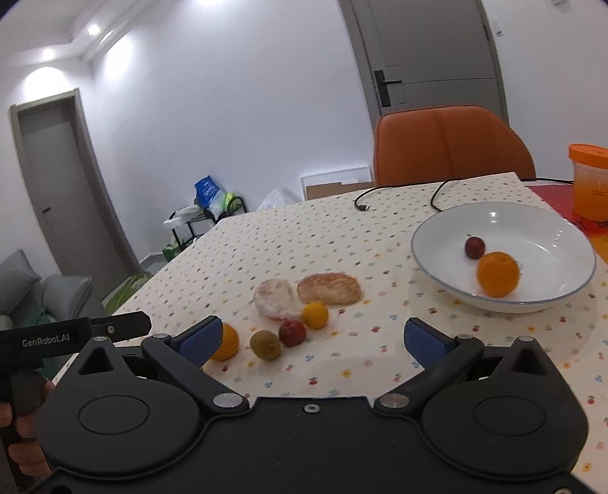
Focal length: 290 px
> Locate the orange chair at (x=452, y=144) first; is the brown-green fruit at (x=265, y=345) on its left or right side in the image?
left
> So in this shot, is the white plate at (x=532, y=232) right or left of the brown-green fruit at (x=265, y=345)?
right
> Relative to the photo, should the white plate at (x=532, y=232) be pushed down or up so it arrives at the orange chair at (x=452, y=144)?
up
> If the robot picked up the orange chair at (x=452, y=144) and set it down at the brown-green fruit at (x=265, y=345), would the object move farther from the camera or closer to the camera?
closer
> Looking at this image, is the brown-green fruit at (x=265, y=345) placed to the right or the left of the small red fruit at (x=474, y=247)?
left
